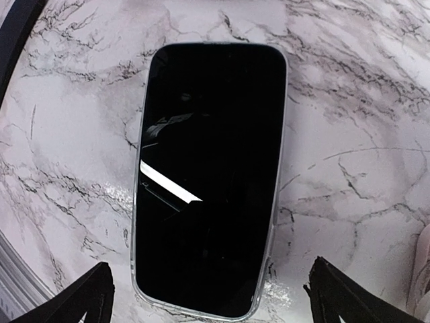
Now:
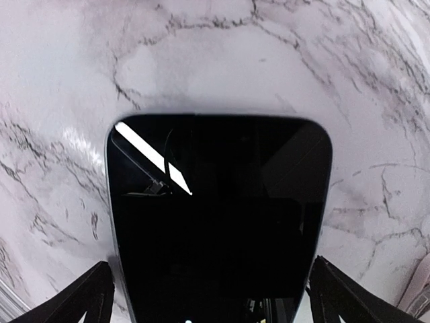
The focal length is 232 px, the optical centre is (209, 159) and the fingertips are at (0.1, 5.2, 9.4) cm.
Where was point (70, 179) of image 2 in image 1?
[107, 207]
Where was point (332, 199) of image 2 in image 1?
[294, 192]
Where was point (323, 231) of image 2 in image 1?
[294, 219]
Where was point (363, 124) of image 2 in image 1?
[307, 127]
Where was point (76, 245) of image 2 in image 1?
[114, 255]
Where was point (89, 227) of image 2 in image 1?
[122, 239]
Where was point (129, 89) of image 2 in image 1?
[136, 142]
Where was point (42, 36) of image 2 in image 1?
[74, 114]
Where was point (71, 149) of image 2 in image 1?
[105, 186]
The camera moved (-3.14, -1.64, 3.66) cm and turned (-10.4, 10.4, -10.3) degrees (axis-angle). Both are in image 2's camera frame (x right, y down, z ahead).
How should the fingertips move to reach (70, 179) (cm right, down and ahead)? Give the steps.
Same point in image 1: (107, 207)
Lens distortion: noticeable, but triangulation still works here
Without the rotation = (107, 207) rotated by (10.4, -10.4, 10.3) degrees = (50, 142)
Parallax in y = 142 - 179 = -37 px
Pixels from centre = 142 - 159 = -17 px
Depth = (focal length · move down - pixels from centre · move ahead) / parallax = (232 · (-1.64) - (-17) · 3.66) / (-37) = (-380.48 - (-62.22)) / (-37) = -318.26 / (-37) = 8.6 cm
Right of the camera ≈ -5.9 cm
Down from the camera ≈ 0.8 cm
Offset = (right, down, depth) - fingertips = (-5.9, 0.8, 8.6) - (0.1, 5.2, 9.4) = (-6.0, -4.4, -0.8) cm
Between the fingers? no
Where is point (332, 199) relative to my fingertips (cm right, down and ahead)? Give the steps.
Same point in image 1: (294, 192)
Lens distortion: too large to triangulate
Estimated depth ≈ 9.0 cm
Right of the camera ≈ 5.3 cm
Down from the camera ≈ 1.7 cm
Offset = (right, down, depth) - fingertips = (5.3, 1.7, 9.0) - (0.1, 5.2, 9.4) = (5.2, -3.5, -0.4) cm
Between the fingers? no
